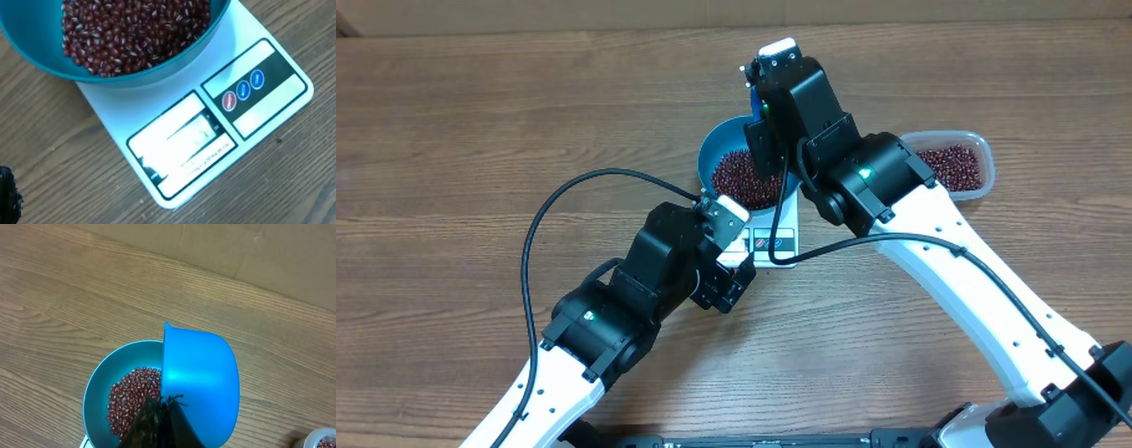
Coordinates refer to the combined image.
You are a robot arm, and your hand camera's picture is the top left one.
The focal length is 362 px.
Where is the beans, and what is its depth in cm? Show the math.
Position in the image: (135, 10)
Edge pixels: (63, 15), (210, 15)
Span in the image = 210 - 63 = 147 px
True span ≈ 11.9 cm
Distance = focal length * true span / span in the image = 362 * 11.9 / 147 = 29.3 cm
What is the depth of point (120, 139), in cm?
28.1
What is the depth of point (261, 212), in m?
0.269
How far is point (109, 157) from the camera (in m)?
0.294
